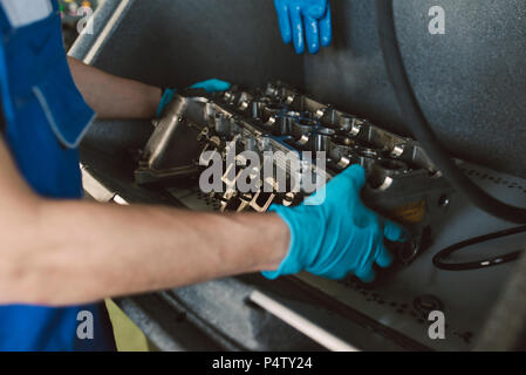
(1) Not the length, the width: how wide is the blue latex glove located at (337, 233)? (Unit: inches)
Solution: Looks like 4.6 inches.
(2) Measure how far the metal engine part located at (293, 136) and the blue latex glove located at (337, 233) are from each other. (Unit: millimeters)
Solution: roughly 255 millimeters
